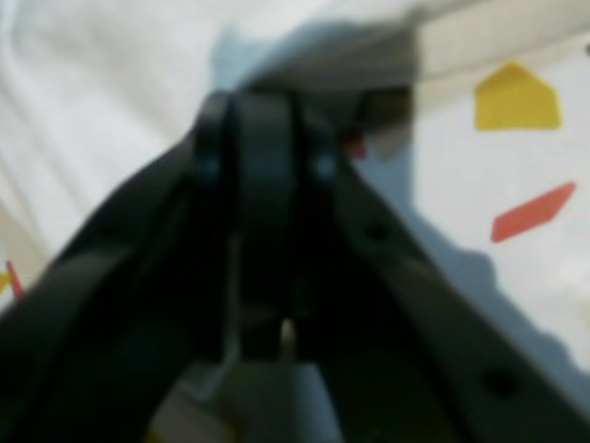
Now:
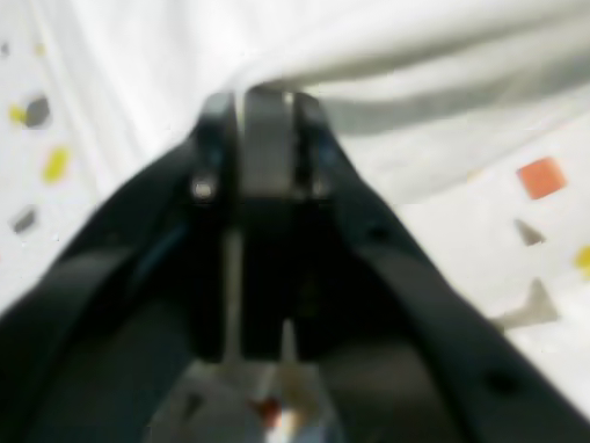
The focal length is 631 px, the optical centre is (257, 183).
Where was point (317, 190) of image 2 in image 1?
on the gripper
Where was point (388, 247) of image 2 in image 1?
on the gripper
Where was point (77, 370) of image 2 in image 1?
on the gripper
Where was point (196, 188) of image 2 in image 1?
on the gripper
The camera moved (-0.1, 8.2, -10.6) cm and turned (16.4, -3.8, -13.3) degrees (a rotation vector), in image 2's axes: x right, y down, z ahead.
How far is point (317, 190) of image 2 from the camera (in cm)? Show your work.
Match in image 1: it moves with the camera, so can't triangulate
Depth by eye ≈ 9.5 cm
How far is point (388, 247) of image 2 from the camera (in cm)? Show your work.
Match in image 1: it moves with the camera, so can't triangulate
Depth by eye ≈ 8.3 cm
